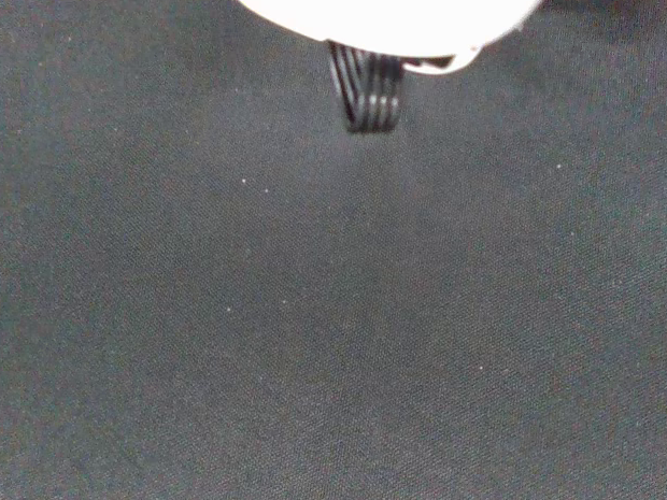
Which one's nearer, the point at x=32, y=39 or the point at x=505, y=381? The point at x=505, y=381.
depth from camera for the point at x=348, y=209 About 19.1 cm.
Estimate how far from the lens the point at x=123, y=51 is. About 20.5 cm.
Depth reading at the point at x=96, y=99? About 20.1 cm.
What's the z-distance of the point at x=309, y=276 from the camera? About 18.7 cm.
